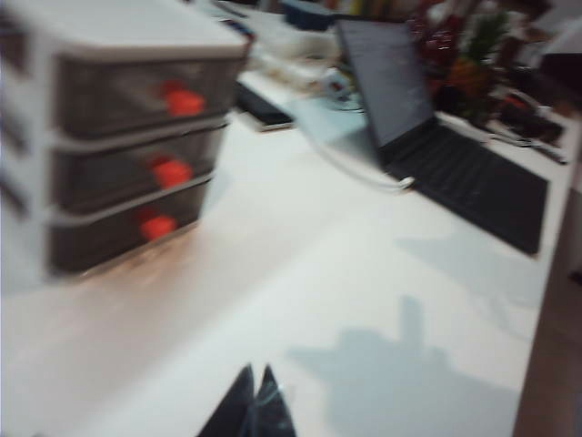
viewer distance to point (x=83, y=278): 29.0 centimetres.
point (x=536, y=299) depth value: 45.2 centimetres.
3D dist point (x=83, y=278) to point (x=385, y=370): 22.7 centimetres.
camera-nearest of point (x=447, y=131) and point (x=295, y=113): Point (x=295, y=113).
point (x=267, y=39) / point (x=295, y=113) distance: 16.9 centimetres.
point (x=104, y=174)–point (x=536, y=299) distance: 44.2 centimetres.
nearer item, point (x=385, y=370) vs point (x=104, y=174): Point (x=104, y=174).
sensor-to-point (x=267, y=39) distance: 73.8 centimetres.
